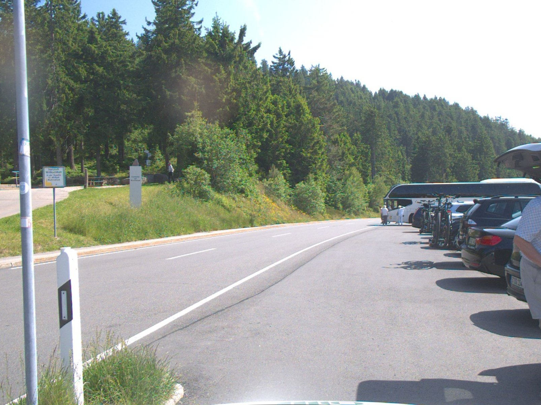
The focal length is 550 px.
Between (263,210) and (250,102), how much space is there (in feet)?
41.2

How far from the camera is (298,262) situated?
14063 mm

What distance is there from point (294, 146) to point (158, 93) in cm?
2163

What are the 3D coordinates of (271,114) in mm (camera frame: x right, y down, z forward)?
(161, -11233, 72947)

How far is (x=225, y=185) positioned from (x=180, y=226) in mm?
15448

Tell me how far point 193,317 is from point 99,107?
57.4 meters

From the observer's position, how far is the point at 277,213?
54.8 metres

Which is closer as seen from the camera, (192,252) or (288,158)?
(192,252)

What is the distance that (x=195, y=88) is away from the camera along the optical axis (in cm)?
5246

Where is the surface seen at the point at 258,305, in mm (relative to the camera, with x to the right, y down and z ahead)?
(-180, 1447, 8047)

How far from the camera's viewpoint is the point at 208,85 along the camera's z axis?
179ft

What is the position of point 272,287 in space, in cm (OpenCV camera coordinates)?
(2, 145, 972)

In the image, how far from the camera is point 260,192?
57.6 m

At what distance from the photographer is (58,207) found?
28711 mm

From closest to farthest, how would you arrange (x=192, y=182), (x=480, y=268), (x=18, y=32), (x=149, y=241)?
(x=18, y=32) → (x=480, y=268) → (x=149, y=241) → (x=192, y=182)

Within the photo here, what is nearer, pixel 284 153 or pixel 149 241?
pixel 149 241

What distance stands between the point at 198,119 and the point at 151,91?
41.0 ft

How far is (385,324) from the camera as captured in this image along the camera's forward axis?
6848 millimetres

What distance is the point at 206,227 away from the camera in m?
35.9

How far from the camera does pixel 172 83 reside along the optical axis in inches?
2484

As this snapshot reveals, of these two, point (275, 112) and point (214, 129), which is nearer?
point (214, 129)

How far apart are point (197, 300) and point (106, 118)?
183 feet

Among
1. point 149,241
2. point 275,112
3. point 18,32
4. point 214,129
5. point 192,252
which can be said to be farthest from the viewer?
point 275,112
